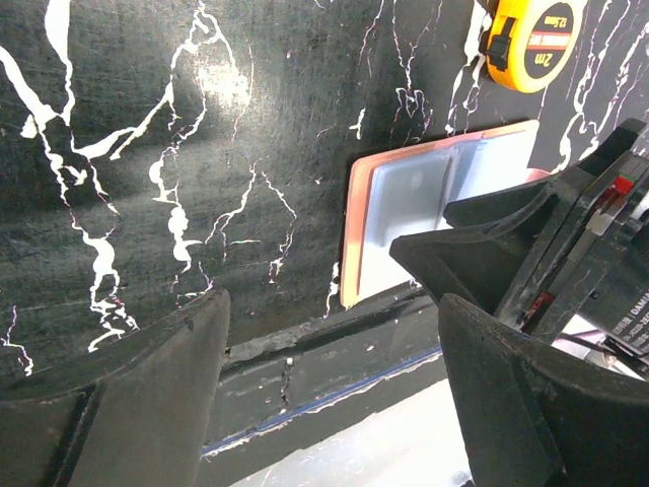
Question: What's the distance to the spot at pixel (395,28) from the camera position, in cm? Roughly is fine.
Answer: 21cm from the camera.

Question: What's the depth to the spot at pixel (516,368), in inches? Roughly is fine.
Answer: The camera is 3in from the spot at pixel (516,368).

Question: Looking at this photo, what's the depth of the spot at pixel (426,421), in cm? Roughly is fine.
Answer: I'd say 50cm.

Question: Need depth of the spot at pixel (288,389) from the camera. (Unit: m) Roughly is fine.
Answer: 0.32m from the camera.

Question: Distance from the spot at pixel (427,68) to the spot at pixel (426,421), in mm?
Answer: Best guess: 409mm.

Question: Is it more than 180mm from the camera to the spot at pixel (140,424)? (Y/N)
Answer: N.

